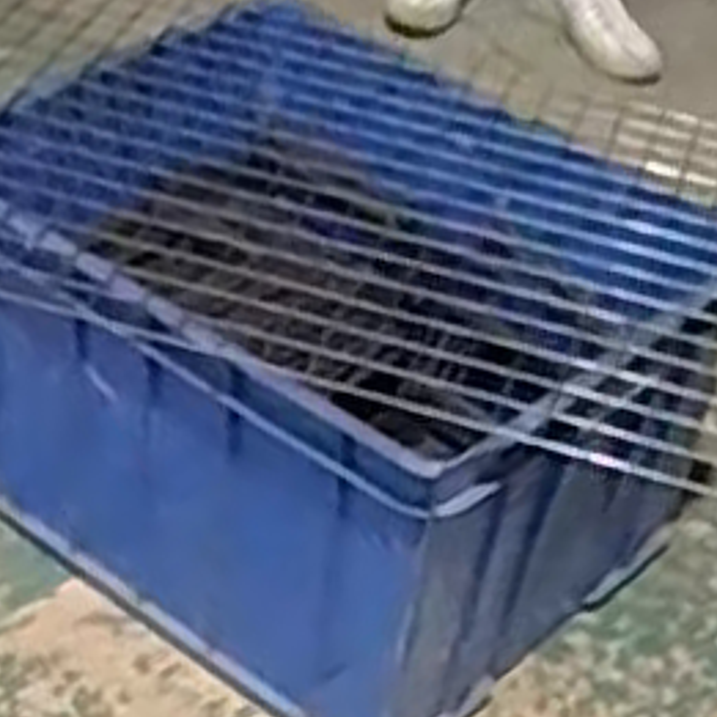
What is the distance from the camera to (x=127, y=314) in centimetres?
142.6

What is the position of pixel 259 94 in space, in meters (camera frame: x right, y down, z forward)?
(-0.092, -0.242, 1.744)

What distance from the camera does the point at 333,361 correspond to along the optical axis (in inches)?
56.62

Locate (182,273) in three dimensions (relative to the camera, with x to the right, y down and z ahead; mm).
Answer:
(-145, -69, 1537)

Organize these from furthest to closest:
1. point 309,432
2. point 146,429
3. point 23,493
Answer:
1. point 23,493
2. point 146,429
3. point 309,432

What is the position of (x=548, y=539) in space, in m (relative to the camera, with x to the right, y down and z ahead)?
(0.157, 0.150, 1.528)

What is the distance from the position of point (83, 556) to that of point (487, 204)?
18.73 inches

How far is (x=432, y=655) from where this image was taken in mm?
1463

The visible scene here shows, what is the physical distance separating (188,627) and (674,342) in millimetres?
493

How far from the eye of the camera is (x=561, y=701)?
5.307 feet

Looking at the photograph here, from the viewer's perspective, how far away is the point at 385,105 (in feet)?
5.72

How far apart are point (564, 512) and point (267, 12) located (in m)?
0.57

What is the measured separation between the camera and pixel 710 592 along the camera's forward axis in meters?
1.75

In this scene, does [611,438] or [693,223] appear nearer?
[611,438]

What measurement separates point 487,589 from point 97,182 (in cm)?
48.4

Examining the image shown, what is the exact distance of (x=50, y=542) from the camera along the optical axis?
1.66 m

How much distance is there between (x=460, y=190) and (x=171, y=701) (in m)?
0.52

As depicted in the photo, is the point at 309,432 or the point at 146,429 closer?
the point at 309,432

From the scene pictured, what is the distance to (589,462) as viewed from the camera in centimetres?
147.1

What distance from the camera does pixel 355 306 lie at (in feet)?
4.95

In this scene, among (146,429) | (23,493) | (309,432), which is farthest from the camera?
(23,493)

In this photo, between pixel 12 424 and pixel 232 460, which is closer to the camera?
pixel 232 460

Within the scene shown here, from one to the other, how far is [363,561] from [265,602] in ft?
0.53
